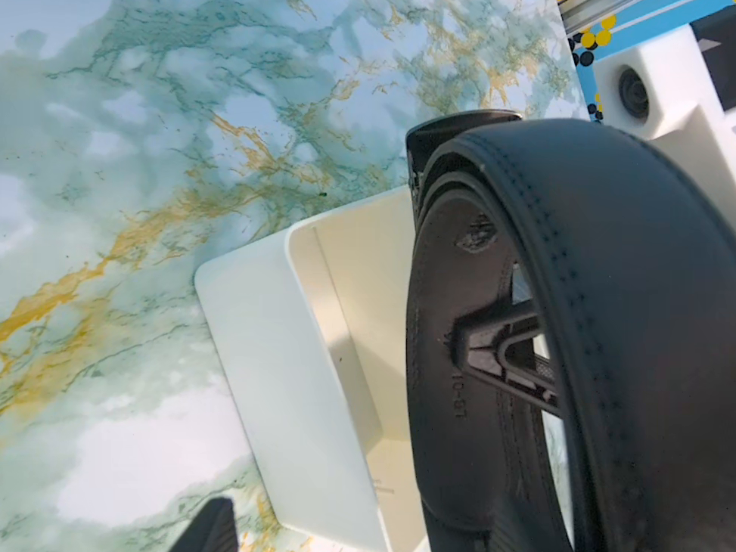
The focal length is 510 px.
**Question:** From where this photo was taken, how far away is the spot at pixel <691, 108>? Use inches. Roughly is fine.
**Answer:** 7 inches

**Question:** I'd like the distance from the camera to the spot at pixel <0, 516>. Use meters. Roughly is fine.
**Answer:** 0.16 meters

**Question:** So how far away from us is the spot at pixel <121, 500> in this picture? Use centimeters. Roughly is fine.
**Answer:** 19 centimeters

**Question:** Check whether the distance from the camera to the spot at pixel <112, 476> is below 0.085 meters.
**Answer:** no

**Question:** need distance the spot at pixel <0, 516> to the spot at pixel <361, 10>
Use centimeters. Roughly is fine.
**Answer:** 32 centimeters

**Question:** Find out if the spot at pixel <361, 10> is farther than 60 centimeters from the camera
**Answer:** no

